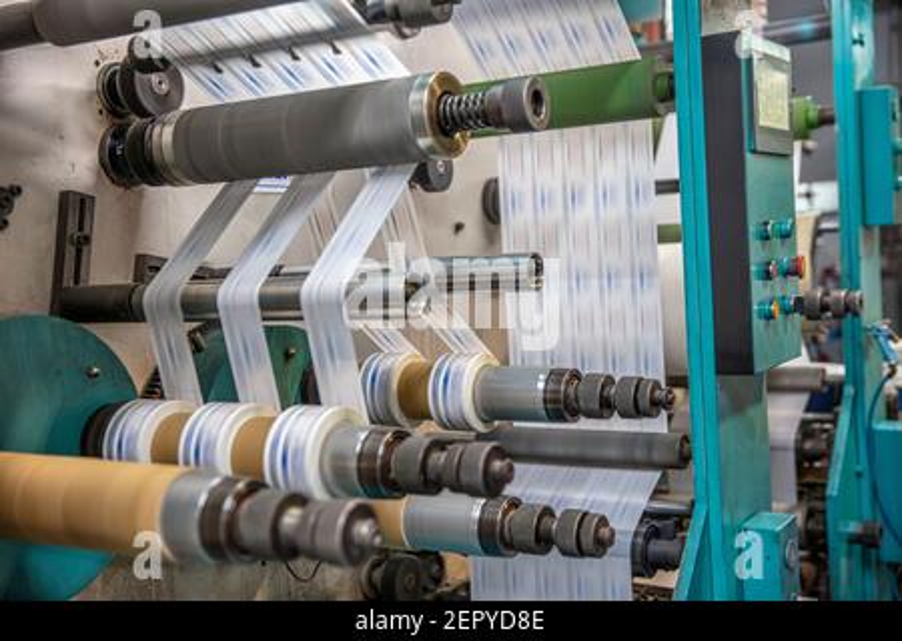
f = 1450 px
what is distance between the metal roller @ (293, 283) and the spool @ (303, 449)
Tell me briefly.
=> Around 0.29 m, point to point.
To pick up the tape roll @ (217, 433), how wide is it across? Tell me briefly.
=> 0.09 m wide.
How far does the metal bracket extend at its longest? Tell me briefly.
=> Around 0.18 m long.
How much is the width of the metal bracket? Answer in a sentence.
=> It measures about 0.05 m.
